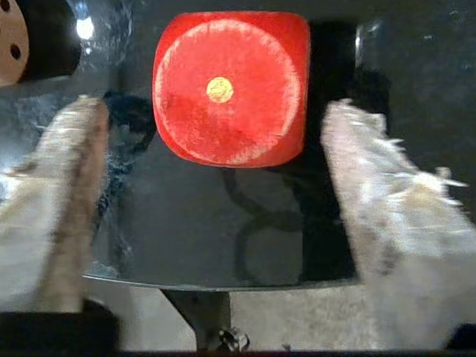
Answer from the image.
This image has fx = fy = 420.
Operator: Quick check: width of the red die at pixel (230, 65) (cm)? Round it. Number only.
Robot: 5
